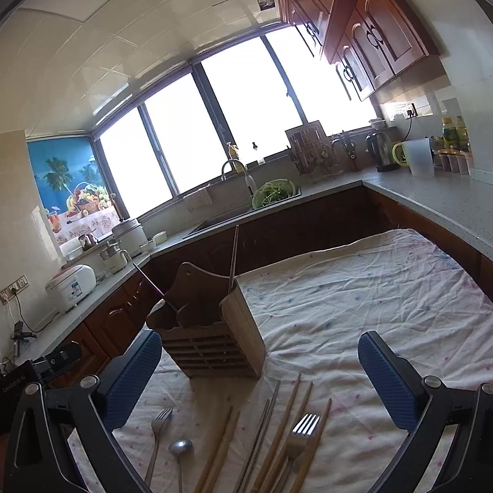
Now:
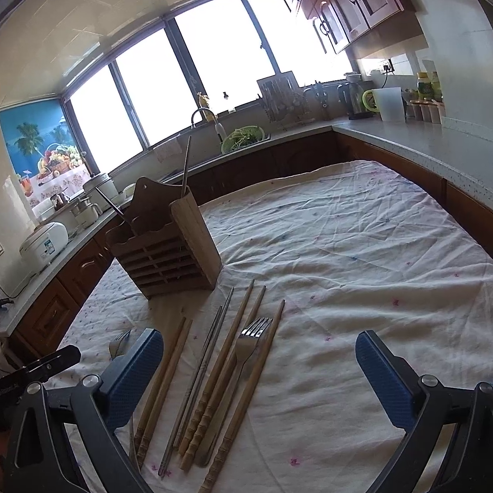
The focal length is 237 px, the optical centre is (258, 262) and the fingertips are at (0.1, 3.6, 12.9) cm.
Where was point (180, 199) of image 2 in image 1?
[228, 296]
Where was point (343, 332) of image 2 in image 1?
[384, 431]
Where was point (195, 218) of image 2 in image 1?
[243, 314]
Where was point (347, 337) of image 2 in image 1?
[387, 435]
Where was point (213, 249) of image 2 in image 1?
[259, 340]
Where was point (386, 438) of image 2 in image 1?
out of view
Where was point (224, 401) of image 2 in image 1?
[275, 491]
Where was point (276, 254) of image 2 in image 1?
[321, 345]
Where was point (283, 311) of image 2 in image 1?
[330, 410]
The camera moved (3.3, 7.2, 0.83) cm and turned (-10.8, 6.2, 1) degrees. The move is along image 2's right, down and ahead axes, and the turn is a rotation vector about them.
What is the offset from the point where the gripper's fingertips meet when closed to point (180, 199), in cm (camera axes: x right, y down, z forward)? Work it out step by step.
Same point in image 1: (228, 296)
Lens distortion: too large to triangulate
Estimated depth ≈ 29.1 cm
Right of the camera ≈ -10.2 cm
Down from the camera ≈ -8.3 cm
From the fingertips = (right, down, depth) - fingertips = (-10.2, -8.3, 29.1) - (0.1, 3.6, 12.9) = (-10.3, -11.9, 16.2) cm
Between the fingers? no
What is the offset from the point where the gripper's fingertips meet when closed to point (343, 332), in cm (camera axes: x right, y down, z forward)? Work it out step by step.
Same point in image 1: (384, 431)
Lens distortion: too large to triangulate
Estimated depth ≈ 20.8 cm
Right of the camera ≈ 8.1 cm
Down from the camera ≈ 6.6 cm
From the fingertips = (right, down, depth) - fingertips = (8.1, 6.6, 20.8) - (0.1, 3.6, 12.9) = (8.0, 3.0, 7.9) cm
Between the fingers? no
